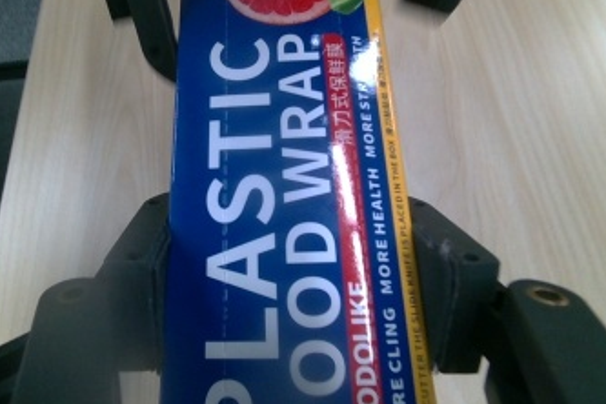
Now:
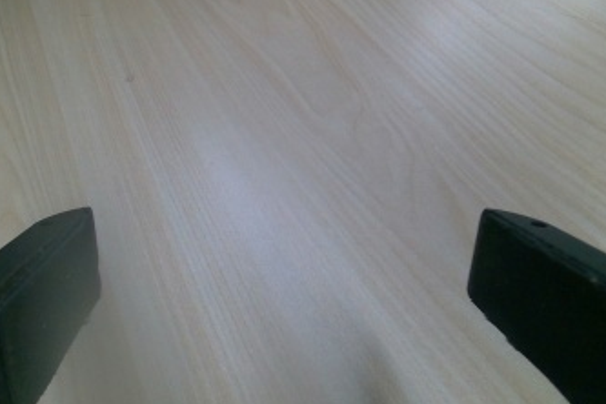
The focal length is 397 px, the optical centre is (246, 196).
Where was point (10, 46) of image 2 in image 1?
out of view
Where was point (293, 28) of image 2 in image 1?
[426, 66]
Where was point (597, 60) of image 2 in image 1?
out of view
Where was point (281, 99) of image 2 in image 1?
hidden
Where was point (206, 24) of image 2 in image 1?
hidden
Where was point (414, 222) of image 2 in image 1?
hidden
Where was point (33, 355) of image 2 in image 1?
on the gripper
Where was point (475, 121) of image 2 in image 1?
[562, 236]
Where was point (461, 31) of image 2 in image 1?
[601, 130]
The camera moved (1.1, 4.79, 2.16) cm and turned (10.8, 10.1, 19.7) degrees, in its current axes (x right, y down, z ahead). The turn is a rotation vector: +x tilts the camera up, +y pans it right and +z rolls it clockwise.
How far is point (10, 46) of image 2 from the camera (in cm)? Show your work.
In image 1: out of view, so can't triangulate
Depth by eye ≈ 25.4 cm
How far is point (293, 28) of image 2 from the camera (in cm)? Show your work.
In image 1: (426, 66)
Lens distortion: small
With the camera's turn undone = (426, 66) rotated by (-10.8, -10.1, -19.7) degrees = (306, 112)
Disparity in y = 112 − 28 = 84 px
Pixels from centre = 112 − 196 = -84 px
Depth = (focal length × move down − pixels from centre × move ahead) ÷ disparity = (397 × 4.79 − (-84) × 2.16) ÷ 84 = (1901.63 − (-181.44)) ÷ 84 = 2083.07 ÷ 84 = 24.8 cm
